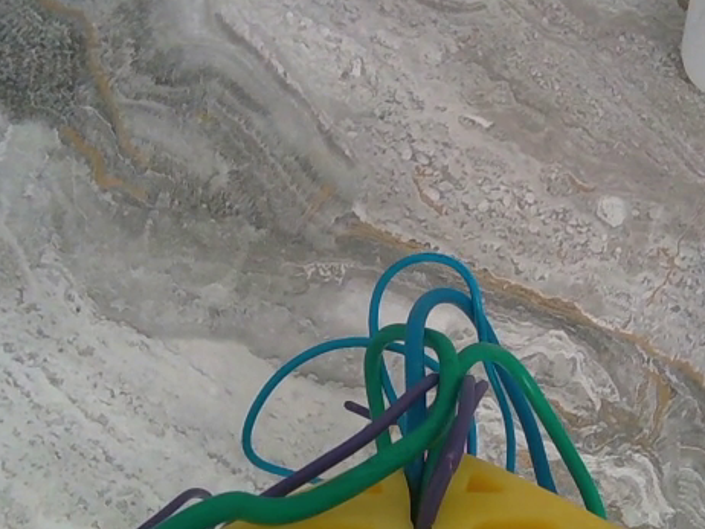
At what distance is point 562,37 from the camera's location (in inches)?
7.64

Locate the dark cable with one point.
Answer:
(357,438)

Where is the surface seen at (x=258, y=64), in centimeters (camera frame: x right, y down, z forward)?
(-2.7, -5.9, 18.0)

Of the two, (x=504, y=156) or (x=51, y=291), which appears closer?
(x=51, y=291)

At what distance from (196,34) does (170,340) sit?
0.291 feet

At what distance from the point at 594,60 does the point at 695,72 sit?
3.2cm

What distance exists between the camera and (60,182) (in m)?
0.170

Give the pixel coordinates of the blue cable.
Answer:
(428, 261)

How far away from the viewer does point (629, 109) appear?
195mm

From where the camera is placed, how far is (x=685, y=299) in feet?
0.626

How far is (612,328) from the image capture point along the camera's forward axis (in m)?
0.186

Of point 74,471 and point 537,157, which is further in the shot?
point 537,157

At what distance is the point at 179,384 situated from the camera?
16.9 cm

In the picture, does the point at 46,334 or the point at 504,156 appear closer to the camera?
the point at 46,334

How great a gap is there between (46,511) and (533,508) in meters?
0.140

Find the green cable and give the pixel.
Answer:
(238, 509)

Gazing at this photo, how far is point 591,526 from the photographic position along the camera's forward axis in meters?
0.066

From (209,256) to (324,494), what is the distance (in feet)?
0.369

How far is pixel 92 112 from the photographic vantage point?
0.173m

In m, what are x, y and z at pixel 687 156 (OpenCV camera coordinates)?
(0.115, -0.038, 0.196)
